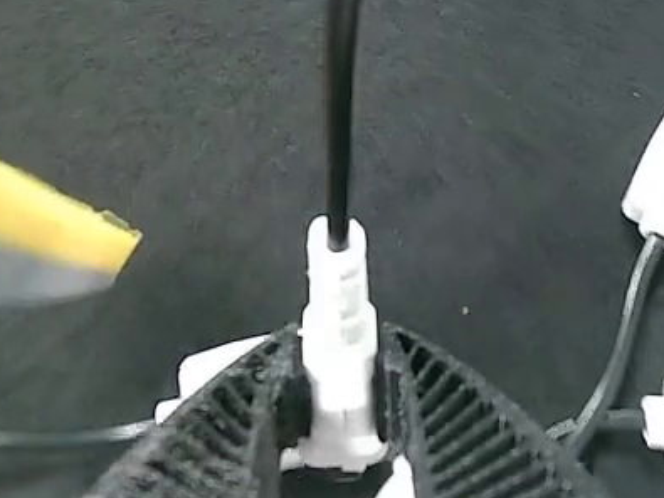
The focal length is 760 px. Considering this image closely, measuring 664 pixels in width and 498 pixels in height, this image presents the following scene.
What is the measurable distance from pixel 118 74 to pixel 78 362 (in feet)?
0.35

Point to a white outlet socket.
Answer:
(212, 367)

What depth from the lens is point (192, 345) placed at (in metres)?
0.22

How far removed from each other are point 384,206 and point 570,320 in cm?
6.7

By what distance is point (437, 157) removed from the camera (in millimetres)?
248

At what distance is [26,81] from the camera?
0.28 meters

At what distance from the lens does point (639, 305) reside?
0.21 m

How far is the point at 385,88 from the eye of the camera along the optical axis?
0.865 feet

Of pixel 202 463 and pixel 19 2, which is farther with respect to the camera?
pixel 19 2

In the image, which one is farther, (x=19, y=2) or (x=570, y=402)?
(x=19, y=2)

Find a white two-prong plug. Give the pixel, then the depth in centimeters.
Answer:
[335, 337], 12.1 centimeters

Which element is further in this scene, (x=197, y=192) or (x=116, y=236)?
(x=197, y=192)

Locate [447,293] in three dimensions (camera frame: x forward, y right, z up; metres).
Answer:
(0.224, 0.034, -0.013)

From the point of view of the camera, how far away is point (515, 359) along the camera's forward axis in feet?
0.70

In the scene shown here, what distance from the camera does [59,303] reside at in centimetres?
23.3

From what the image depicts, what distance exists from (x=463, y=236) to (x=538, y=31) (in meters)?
0.09

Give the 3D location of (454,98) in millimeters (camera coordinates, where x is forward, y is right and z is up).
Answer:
(259, 42, 52)

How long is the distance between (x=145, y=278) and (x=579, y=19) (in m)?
0.18

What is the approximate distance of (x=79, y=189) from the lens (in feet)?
0.83
